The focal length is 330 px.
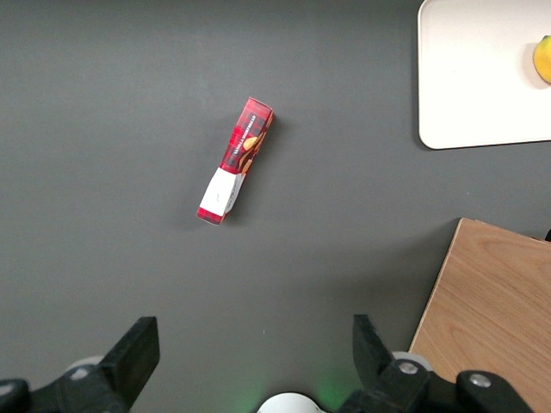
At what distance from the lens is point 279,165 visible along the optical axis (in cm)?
63.2

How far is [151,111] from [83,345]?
0.503 meters

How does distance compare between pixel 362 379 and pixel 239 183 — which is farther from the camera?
pixel 239 183

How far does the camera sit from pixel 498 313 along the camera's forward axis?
19.17 inches

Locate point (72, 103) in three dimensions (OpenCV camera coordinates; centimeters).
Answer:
(-37.9, -19.9, 61.3)

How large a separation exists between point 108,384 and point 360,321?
0.308 ft

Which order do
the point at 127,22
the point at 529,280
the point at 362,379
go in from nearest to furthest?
the point at 362,379, the point at 529,280, the point at 127,22

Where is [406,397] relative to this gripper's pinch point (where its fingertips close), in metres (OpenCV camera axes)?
(0.047, -0.002, -0.074)

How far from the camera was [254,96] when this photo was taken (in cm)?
61.2

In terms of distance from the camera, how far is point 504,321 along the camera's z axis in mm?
472

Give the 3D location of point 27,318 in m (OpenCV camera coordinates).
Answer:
(-0.515, 0.222, 0.684)

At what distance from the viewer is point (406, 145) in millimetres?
625

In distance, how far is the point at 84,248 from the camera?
65.9 centimetres

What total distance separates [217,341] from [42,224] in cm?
41.7

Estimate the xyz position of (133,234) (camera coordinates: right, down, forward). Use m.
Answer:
(-0.283, 0.046, 0.654)

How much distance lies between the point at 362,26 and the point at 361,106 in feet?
0.453

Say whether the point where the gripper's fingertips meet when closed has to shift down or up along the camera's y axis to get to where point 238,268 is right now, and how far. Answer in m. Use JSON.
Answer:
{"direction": "down", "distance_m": 0.063}

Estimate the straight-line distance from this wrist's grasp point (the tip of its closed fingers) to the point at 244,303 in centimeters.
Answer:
53.4

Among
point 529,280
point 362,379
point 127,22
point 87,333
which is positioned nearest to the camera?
point 362,379

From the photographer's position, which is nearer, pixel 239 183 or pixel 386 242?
pixel 239 183

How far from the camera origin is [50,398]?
0.324ft

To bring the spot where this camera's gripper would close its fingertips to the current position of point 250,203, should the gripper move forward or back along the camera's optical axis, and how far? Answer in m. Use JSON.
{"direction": "forward", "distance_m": 0.481}

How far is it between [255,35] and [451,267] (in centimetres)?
55.7

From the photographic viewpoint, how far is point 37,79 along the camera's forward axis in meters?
0.606

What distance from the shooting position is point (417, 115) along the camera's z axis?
61.6 cm

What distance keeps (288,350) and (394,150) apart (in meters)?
0.456

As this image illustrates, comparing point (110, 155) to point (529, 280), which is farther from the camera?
point (110, 155)
